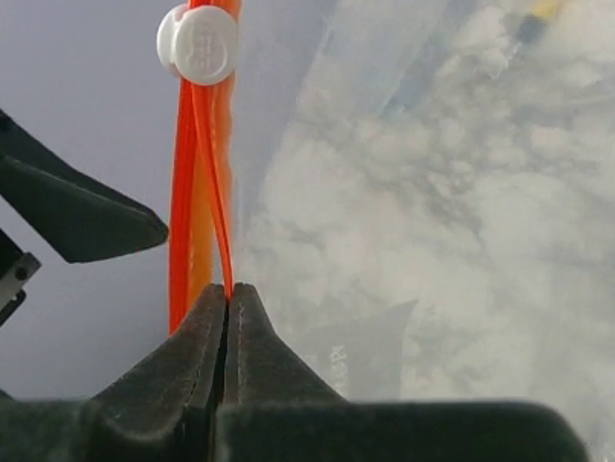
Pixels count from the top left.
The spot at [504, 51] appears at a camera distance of 479 mm.
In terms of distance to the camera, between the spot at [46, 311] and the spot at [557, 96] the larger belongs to the spot at [46, 311].
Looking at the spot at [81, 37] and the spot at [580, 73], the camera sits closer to the spot at [580, 73].
